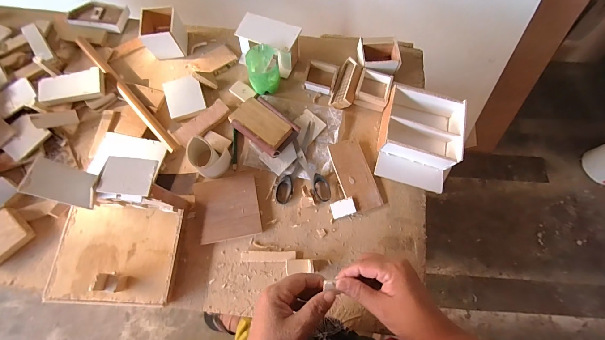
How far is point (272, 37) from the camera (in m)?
0.495
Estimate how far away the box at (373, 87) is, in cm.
52.2
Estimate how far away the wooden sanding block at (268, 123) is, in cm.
49.4
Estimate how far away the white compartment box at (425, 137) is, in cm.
48.7
